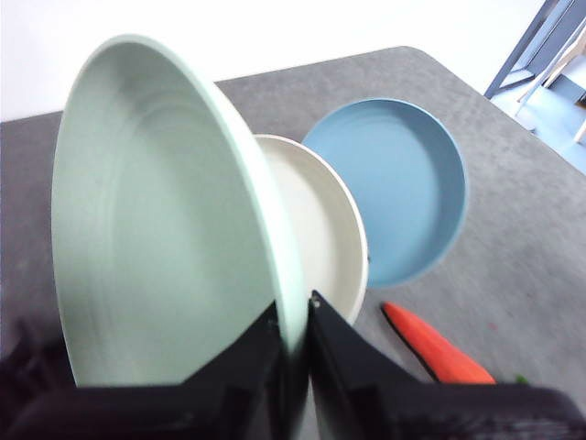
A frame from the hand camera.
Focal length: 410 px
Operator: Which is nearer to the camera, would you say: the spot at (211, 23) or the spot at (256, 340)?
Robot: the spot at (256, 340)
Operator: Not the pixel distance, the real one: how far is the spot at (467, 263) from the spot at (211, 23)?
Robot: 48.2cm
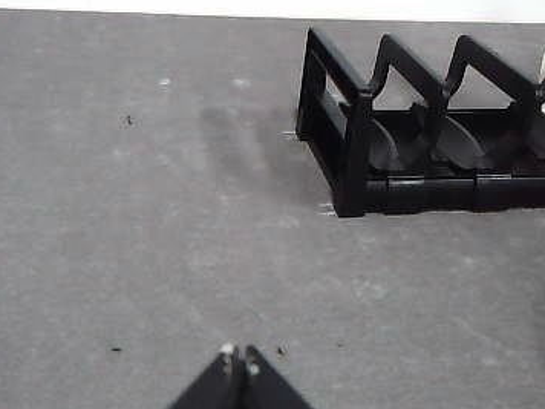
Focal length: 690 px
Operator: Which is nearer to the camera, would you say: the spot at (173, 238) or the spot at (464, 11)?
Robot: the spot at (173, 238)
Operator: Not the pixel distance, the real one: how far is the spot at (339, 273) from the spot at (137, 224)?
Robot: 11.6cm
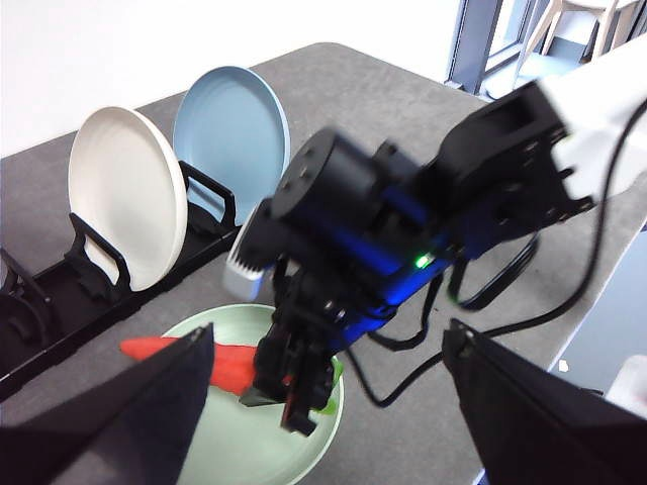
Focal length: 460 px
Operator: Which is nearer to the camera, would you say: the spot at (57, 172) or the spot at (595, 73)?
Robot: the spot at (595, 73)
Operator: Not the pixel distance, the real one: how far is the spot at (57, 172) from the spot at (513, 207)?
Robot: 69.6cm
